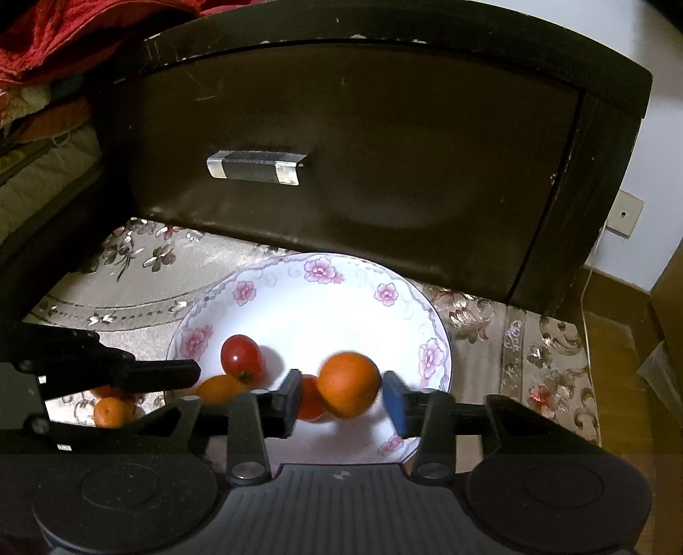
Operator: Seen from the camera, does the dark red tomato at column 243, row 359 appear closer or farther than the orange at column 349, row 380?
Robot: farther
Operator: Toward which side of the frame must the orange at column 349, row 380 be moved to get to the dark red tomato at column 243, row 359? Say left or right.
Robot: left
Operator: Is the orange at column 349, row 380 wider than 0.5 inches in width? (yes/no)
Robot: Yes
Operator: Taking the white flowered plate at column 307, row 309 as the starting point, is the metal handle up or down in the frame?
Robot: up
